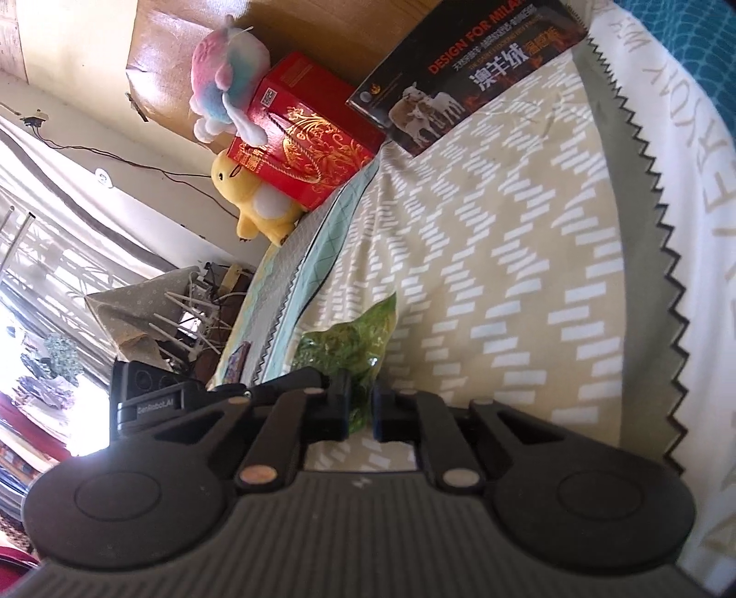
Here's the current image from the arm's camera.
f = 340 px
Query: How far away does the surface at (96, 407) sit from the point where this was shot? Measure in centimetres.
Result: 149.6 centimetres.
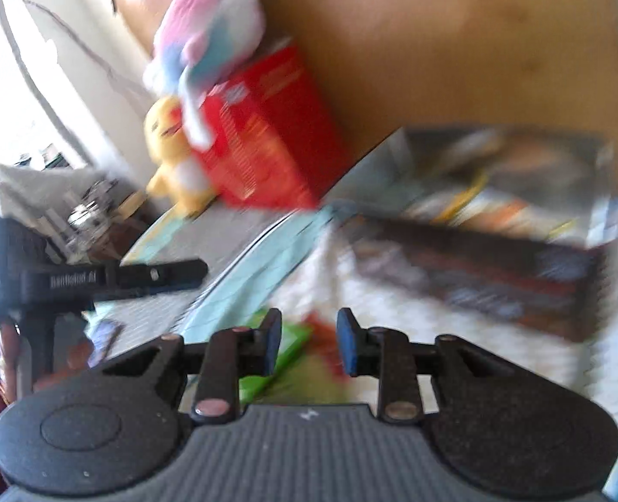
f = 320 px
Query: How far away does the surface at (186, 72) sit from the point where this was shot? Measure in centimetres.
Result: 28.1 centimetres.
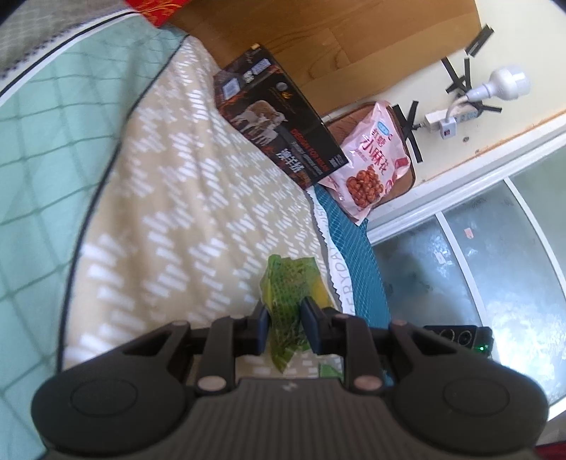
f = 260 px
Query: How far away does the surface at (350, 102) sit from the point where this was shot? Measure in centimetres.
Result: 48.9 centimetres.
